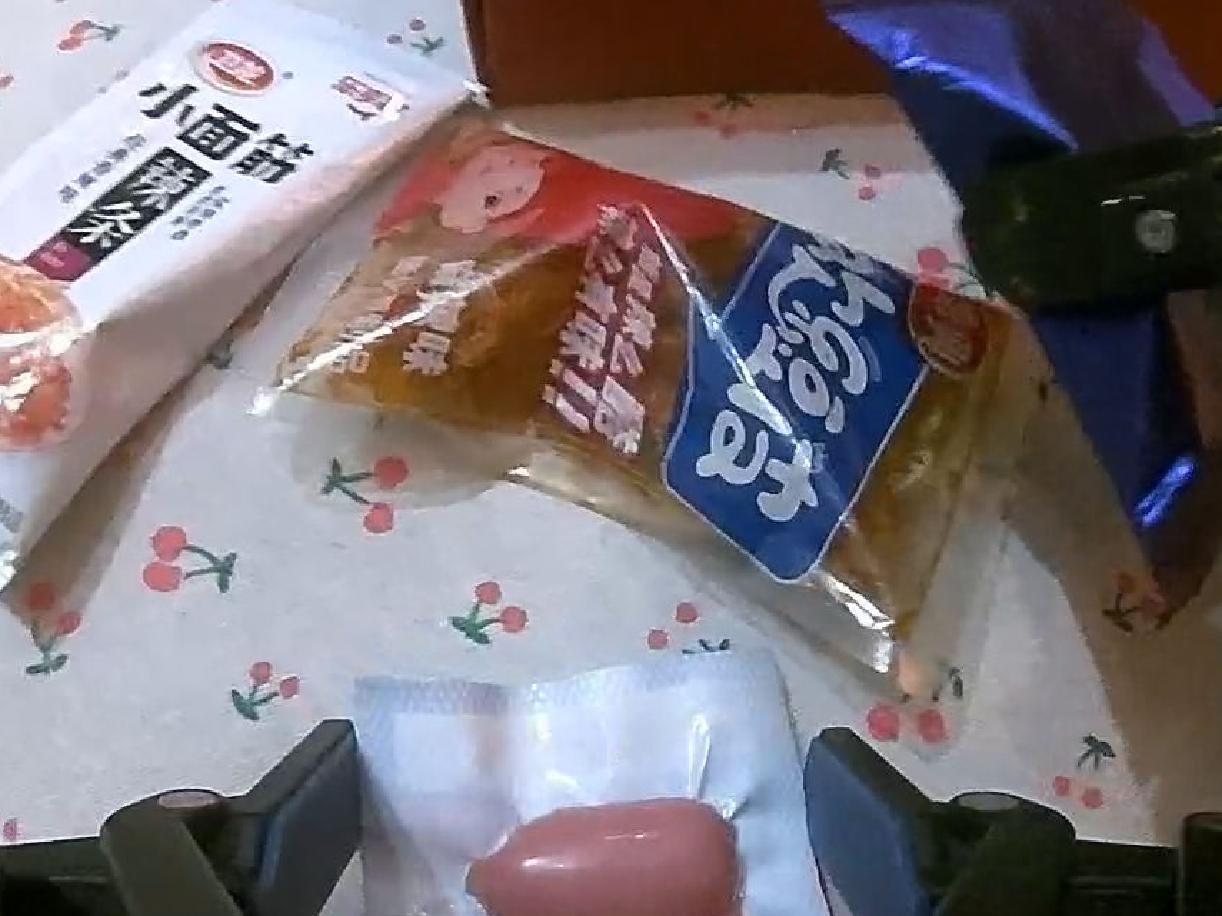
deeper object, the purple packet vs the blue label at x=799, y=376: the blue label
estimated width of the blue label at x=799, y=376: 3.6 centimetres
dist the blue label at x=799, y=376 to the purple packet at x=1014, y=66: 6.2 centimetres
